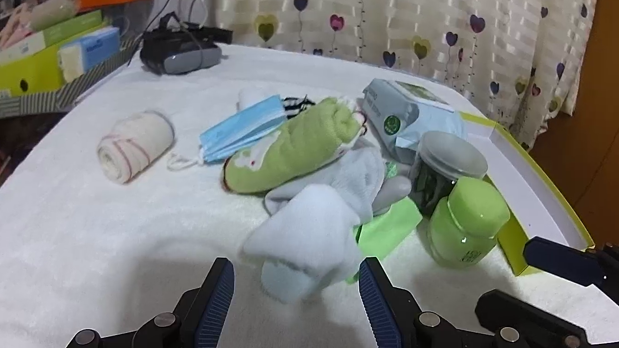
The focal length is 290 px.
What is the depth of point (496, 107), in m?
0.842
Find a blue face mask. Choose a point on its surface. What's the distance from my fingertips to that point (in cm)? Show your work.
Where the fingertips would meet: pixel (294, 264), depth ~ 13.1 cm
Blue face mask: pixel (260, 118), depth ~ 24.1 cm
Forward = object depth - fingertip depth = 24.1 - 13.1 = 11.0 cm
Right of the fingertips ~ -2.9 cm
Down from the fingertips ~ -9.6 cm
Straight-line distance = sqrt(forward**2 + right**2 + down**2) = sqrt(11.0**2 + (-2.9)**2 + (-9.6)**2) = 14.9 cm
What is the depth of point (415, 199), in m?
0.245
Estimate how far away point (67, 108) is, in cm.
35.0
